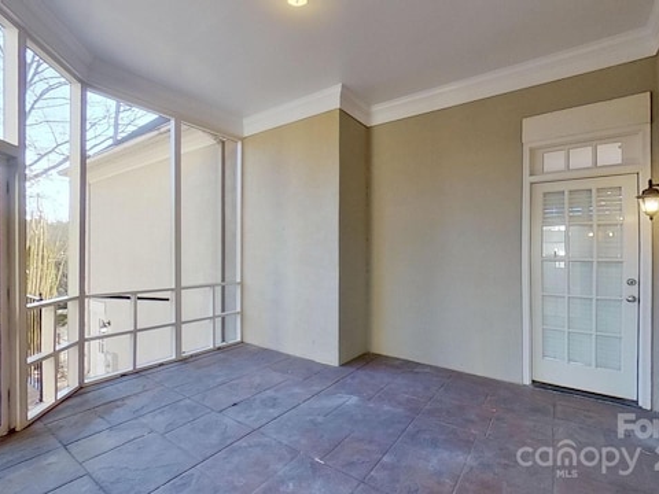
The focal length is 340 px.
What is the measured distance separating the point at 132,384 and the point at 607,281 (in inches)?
174

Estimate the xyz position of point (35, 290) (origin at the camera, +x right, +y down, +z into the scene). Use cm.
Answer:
(-244, 36, 272)

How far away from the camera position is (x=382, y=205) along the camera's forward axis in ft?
13.6

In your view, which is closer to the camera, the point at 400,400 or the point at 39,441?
the point at 39,441

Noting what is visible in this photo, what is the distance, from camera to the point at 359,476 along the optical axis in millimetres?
1955

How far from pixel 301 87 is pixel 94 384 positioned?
3662 millimetres

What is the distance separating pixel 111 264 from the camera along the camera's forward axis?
18.5 feet

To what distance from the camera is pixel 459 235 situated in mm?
3633

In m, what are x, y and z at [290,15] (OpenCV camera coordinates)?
(-0.30, -1.76, 2.56)

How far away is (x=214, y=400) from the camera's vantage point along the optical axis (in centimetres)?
291

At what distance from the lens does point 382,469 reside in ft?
6.62

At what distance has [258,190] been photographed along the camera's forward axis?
177 inches

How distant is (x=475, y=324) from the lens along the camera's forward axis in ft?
11.6

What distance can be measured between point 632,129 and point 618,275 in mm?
1212

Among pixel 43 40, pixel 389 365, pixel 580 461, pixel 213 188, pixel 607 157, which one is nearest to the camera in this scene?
pixel 580 461

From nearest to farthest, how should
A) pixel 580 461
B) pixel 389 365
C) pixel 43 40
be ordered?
pixel 580 461, pixel 43 40, pixel 389 365

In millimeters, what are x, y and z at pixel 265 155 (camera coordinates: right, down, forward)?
(-848, -1202, 4425)

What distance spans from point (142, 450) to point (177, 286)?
2014 millimetres

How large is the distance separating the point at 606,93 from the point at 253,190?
378 cm

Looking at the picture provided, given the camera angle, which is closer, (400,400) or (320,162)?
(400,400)

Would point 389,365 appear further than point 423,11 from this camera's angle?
Yes

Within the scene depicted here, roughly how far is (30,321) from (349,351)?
2.98 meters

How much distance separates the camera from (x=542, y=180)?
3236 millimetres
